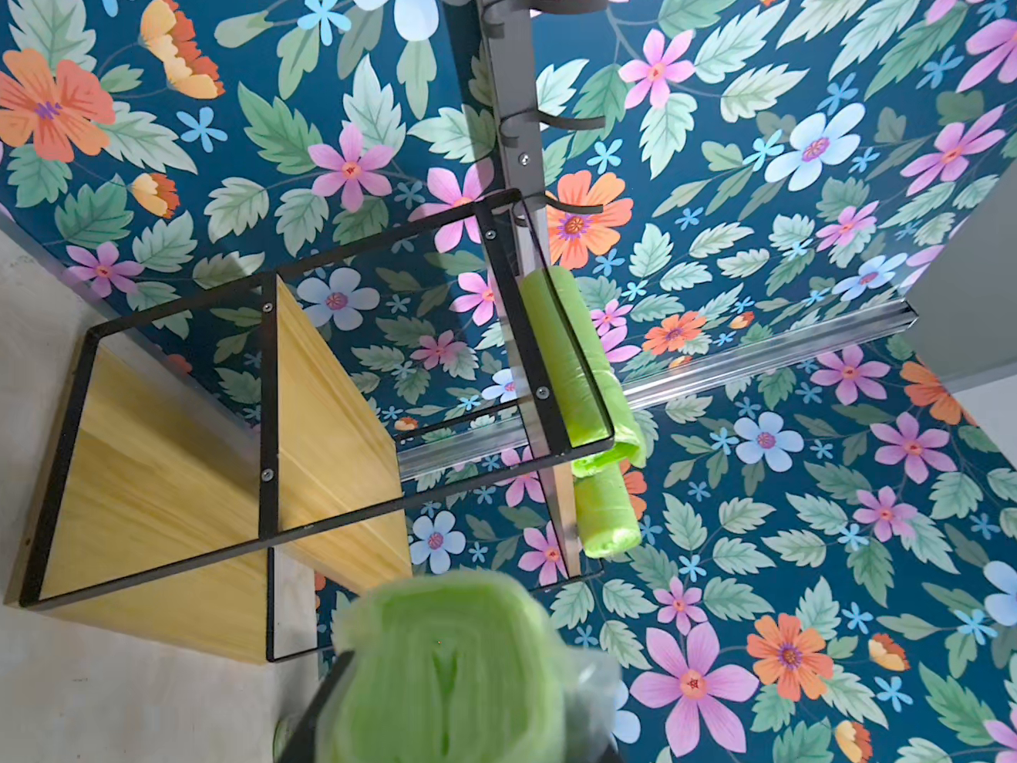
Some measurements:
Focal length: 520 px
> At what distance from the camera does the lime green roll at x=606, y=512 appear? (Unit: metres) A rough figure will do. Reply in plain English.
The lime green roll at x=606, y=512 lies at roughly 0.37 metres from the camera.
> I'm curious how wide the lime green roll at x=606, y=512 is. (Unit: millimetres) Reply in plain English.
The span of the lime green roll at x=606, y=512 from edge to edge is 40 millimetres.
